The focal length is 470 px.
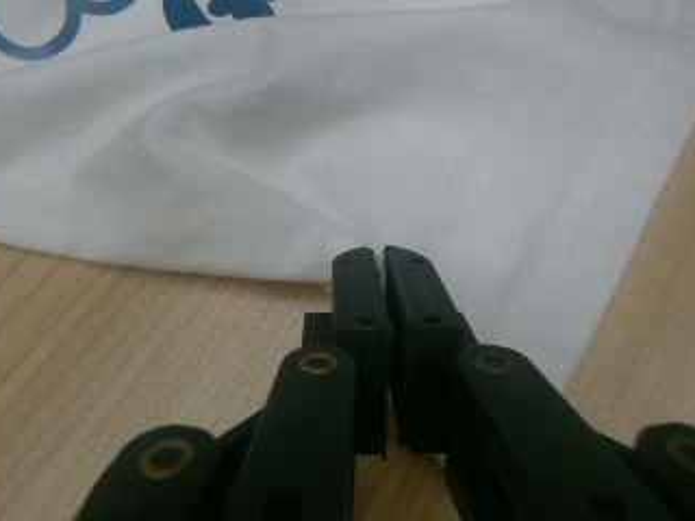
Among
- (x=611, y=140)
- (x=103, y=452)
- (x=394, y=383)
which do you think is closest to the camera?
(x=394, y=383)

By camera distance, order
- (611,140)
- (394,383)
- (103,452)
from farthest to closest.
(611,140), (103,452), (394,383)

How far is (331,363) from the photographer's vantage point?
7.0 centimetres

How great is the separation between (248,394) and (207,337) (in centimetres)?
1.7

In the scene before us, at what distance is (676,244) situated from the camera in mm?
125

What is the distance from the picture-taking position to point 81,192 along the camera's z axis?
109 millimetres

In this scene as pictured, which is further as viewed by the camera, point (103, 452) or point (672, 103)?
point (672, 103)

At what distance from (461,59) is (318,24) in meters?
0.038

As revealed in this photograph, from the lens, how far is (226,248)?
0.109 metres

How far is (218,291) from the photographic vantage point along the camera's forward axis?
0.115m

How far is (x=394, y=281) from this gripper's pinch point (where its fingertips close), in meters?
0.028

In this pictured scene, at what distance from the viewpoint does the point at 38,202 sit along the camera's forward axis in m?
0.118

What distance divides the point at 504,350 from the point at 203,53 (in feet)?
0.330

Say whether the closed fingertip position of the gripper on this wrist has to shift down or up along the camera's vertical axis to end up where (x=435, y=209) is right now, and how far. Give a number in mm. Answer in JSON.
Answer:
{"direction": "up", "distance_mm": 19}

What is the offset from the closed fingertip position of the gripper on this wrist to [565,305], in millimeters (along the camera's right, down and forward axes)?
(48, 3, 4)

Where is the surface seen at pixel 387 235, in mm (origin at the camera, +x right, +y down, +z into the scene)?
(9, -5, 102)

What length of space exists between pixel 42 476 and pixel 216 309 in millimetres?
52

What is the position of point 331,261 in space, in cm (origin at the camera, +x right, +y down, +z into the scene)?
(-0.3, 0.0, 9.8)

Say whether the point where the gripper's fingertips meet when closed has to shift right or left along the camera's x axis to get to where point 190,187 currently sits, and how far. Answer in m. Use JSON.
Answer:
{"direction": "left", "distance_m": 0.039}

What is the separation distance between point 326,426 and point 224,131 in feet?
0.250

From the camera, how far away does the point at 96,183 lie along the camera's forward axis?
0.342 feet

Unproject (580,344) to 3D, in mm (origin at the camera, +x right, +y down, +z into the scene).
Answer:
(56, 20, 115)

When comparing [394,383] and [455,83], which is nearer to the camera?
[394,383]

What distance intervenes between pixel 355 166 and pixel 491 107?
4.8 centimetres

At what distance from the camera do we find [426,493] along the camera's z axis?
10.3 cm

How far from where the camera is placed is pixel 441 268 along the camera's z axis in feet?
0.331
